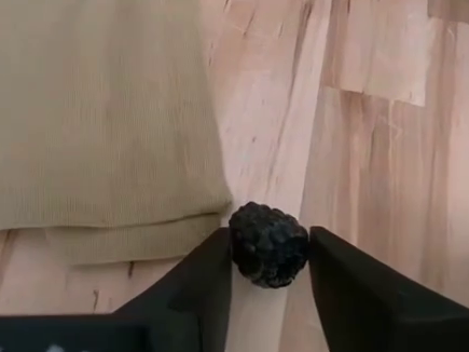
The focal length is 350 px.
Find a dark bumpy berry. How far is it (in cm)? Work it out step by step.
Location: (270, 239)
Edge pixels: (230, 228), (303, 265)
Apparent size = √((303 - 230)² + (265 - 228)²) = 82 px
Real size ≈ 2.4 cm
Distance = focal length × real size / apparent size = 350 × 2.4 / 82 = 10.2 cm
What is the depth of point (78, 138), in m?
0.12
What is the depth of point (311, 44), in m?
0.15
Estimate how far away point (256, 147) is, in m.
0.13
